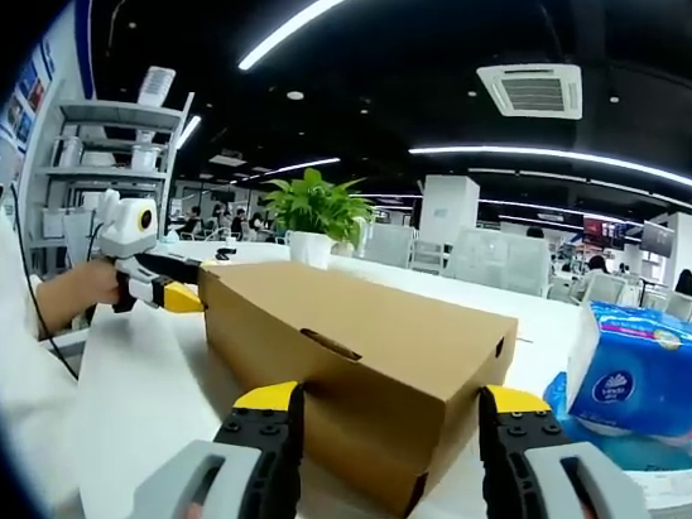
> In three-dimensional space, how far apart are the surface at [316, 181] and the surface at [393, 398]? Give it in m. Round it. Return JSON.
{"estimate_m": 0.81}
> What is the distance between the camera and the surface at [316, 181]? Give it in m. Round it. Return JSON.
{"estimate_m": 0.84}
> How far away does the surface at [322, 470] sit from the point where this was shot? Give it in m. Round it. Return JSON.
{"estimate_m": 0.13}
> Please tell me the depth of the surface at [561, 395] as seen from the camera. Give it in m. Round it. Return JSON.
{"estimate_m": 0.12}
